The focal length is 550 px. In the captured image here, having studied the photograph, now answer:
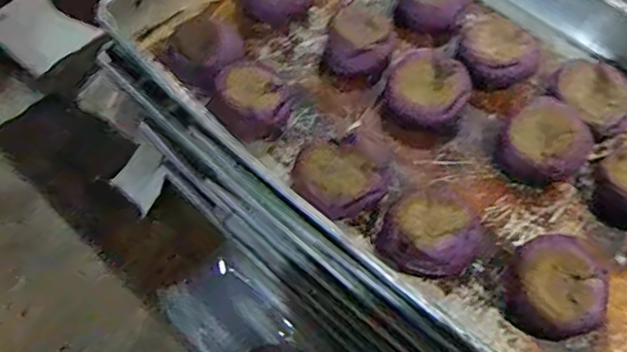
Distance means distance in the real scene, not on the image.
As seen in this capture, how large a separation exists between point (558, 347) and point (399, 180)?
0.196 meters

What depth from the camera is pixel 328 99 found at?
580 millimetres

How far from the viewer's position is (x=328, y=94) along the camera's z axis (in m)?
0.584

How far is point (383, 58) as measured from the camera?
1.962 ft

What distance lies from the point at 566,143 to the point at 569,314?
16.8cm

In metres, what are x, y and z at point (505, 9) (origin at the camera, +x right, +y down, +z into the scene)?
(0.235, -0.204, 0.676)

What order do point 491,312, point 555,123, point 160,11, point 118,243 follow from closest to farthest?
1. point 491,312
2. point 555,123
3. point 160,11
4. point 118,243

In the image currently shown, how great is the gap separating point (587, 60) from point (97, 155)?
24.69 inches

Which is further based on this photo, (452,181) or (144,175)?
(144,175)

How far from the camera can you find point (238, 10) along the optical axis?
0.617 meters

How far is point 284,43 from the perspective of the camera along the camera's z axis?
620mm

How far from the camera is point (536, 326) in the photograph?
0.461 metres

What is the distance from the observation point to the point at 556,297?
44.8cm

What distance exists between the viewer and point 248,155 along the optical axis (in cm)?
52.9

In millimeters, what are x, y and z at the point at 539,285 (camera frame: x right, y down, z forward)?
(185, 90, 452)

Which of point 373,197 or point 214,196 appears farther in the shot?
point 214,196

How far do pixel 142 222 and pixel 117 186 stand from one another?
0.202ft

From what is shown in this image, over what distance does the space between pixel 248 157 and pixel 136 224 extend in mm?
319

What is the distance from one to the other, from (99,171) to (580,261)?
0.610 metres

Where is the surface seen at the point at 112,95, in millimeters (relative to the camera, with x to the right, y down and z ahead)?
(-295, -117, 810)

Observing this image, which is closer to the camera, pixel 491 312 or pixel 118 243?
pixel 491 312

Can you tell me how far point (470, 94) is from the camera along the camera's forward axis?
1.864 feet

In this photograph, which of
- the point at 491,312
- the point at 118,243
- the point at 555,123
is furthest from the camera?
the point at 118,243
